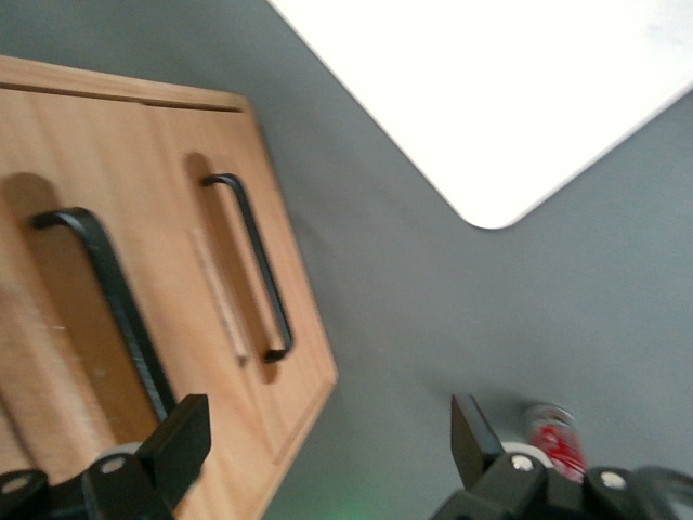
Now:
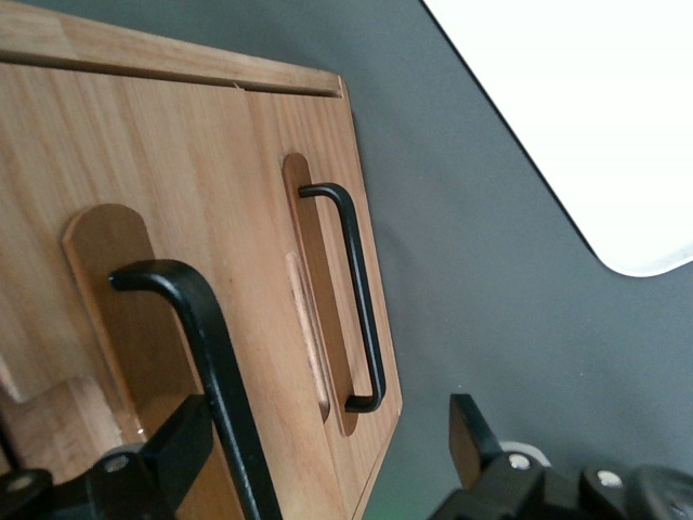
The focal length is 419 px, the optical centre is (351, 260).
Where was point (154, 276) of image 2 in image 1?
[60, 214]
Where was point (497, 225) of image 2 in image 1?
[385, 203]
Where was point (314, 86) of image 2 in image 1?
[216, 103]
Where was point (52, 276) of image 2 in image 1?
out of view
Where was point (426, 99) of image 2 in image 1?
[313, 106]
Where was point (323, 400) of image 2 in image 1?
[241, 353]
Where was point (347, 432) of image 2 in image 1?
[268, 382]
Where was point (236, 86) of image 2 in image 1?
[136, 101]
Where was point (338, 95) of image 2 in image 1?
[241, 111]
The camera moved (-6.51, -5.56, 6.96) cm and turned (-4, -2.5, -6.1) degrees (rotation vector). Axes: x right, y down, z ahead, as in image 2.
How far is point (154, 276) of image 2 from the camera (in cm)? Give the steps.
In image 1: (60, 214)
Lens distortion: small
With the camera's turn undone = (60, 214) rotated by (4, 2.5, 6.1) degrees = (91, 157)
Disparity in y = 157 − 276 = -119 px
Pixels from centre = 157 − 260 = -103 px
Depth = (focal length × move down − pixels from centre × move ahead) / disparity = (419 × (-5.56) − (-103) × 6.96) / (-119) = (-2329.64 − (-716.88)) / (-119) = -1612.76 / (-119) = 13.6 cm
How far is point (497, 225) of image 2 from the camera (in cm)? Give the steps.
In image 1: (385, 203)
Lens distortion: small
With the camera's turn undone = (385, 203) rotated by (4, 2.5, 6.1) degrees = (412, 178)
Disparity in x = 412 − 497 = -85 px
Pixels from centre = 412 − 351 = 61 px
Depth = (focal length × move right − pixels from centre × move ahead) / disparity = (419 × (-6.51) − 61 × 6.96) / (-85) = (-2727.69 − 424.56) / (-85) = -3152.25 / (-85) = 37.1 cm
